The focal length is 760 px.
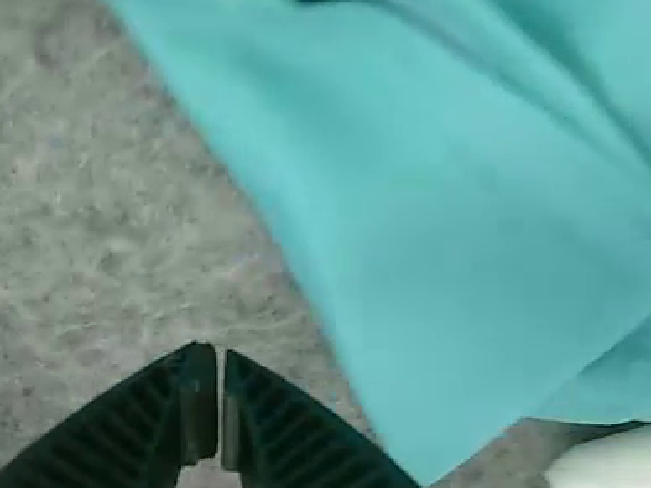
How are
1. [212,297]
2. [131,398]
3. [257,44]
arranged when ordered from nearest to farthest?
[131,398] → [257,44] → [212,297]

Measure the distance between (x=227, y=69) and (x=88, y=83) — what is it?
38 millimetres

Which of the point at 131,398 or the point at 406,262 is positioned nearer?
the point at 131,398

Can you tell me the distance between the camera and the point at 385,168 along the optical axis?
0.161m

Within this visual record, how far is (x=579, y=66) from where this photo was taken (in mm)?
153

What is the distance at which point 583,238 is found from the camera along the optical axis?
16.2cm

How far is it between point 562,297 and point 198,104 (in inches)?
3.39

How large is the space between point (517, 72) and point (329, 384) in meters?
0.104

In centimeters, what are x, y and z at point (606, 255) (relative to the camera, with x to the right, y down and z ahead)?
(5.7, 0.2, 16.3)

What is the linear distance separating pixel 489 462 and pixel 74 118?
152 mm

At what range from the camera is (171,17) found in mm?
148

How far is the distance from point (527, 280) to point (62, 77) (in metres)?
0.112

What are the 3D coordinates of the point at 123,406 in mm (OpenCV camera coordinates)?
(-30, 24, 112)

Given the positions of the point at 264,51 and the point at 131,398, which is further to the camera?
the point at 264,51

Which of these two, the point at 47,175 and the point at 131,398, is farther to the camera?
the point at 47,175

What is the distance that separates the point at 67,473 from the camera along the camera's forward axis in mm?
95

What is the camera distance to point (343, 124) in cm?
15.9

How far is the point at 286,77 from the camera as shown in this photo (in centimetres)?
15.5

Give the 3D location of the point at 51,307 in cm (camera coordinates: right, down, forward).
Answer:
(-7.6, 1.8, 20.5)

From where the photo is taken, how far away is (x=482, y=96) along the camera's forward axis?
0.509 feet

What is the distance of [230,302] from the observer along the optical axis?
0.203 m

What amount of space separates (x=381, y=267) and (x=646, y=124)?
59 mm

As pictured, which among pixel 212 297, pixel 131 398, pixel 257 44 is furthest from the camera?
pixel 212 297
